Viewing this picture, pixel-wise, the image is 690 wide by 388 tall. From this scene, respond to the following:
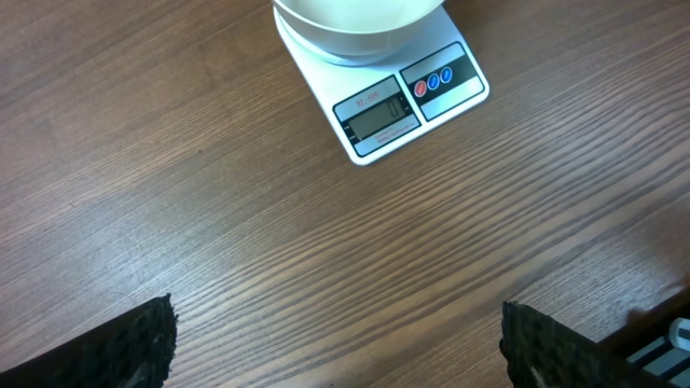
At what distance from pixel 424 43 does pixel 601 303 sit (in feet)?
0.974

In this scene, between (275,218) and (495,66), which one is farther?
(495,66)

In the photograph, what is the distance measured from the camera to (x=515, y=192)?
1.109ft

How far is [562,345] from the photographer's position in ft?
0.241

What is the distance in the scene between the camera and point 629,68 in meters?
0.356

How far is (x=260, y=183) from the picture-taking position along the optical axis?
13.20 inches

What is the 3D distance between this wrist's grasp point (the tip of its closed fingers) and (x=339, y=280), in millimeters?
235

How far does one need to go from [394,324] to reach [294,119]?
217 millimetres

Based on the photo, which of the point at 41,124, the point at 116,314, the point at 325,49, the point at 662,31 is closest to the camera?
the point at 325,49

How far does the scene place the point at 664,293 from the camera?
0.328 m

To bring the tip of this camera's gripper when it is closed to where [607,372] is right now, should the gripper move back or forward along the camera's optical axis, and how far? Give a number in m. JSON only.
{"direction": "back", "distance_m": 0.034}

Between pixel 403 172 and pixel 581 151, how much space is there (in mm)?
180

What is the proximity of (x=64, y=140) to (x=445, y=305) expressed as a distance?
400 millimetres

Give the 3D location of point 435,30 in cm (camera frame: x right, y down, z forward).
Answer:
(8.5, -15.7, 33.3)

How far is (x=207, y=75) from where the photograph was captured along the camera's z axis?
13.72 inches

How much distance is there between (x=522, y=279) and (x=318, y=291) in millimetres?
192

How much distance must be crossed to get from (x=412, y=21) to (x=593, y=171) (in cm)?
24.1

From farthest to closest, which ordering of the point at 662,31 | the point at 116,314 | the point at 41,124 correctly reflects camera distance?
1. the point at 662,31
2. the point at 41,124
3. the point at 116,314

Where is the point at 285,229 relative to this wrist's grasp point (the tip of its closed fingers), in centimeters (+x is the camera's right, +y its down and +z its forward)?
(-5.7, -0.1, 23.5)

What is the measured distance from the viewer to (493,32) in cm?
35.9

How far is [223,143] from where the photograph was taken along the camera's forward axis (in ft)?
1.114

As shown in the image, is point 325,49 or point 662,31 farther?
point 662,31

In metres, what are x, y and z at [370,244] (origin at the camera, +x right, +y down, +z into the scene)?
(0.023, 0.047, 0.330)

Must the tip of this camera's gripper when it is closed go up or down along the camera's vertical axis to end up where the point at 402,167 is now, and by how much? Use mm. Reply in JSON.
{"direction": "up", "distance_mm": 60}

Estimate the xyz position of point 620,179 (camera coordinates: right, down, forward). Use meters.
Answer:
(0.270, -0.015, 0.341)

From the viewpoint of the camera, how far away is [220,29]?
1.165 ft
